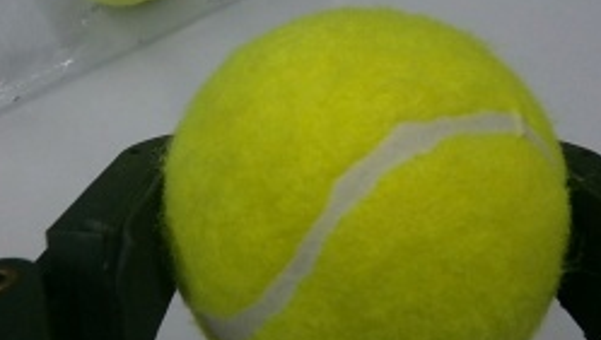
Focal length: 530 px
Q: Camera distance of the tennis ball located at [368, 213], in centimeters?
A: 6.3cm.
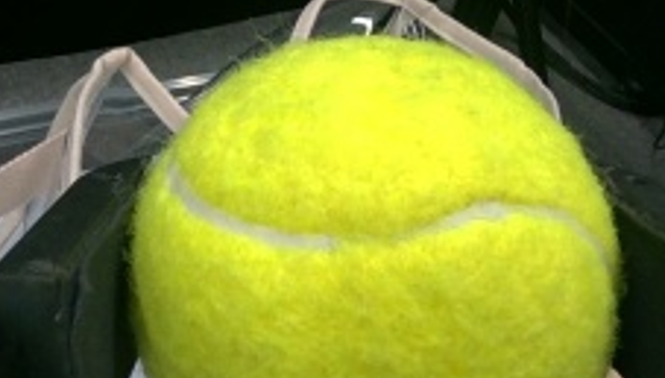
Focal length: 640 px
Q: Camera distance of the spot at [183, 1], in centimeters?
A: 133.4cm.
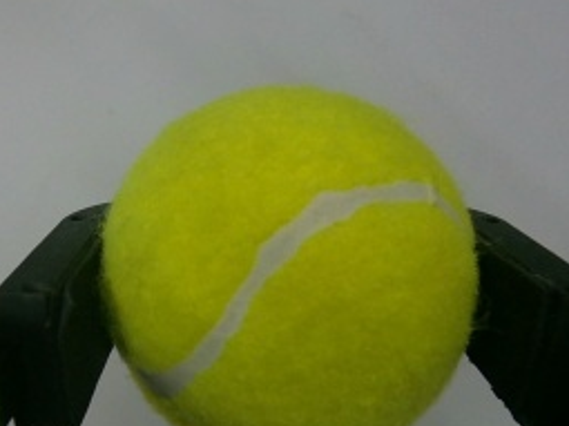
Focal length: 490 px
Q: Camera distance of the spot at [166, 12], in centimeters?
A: 19.9cm.
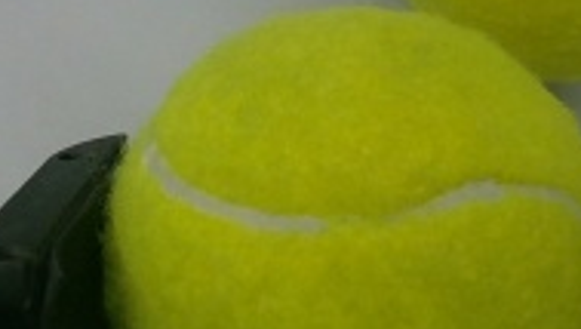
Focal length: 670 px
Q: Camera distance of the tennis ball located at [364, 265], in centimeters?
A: 6.2cm.
